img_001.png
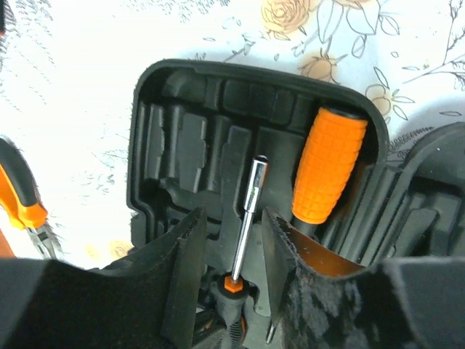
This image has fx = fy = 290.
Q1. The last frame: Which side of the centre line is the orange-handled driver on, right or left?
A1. right

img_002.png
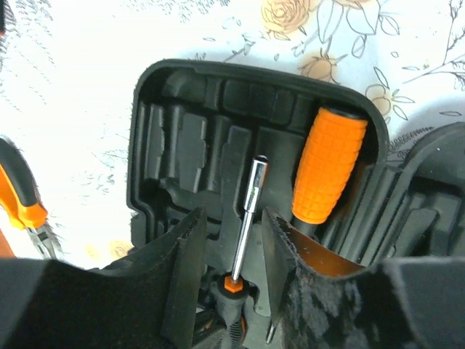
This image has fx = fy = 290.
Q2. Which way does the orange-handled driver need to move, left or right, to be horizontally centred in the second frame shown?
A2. left

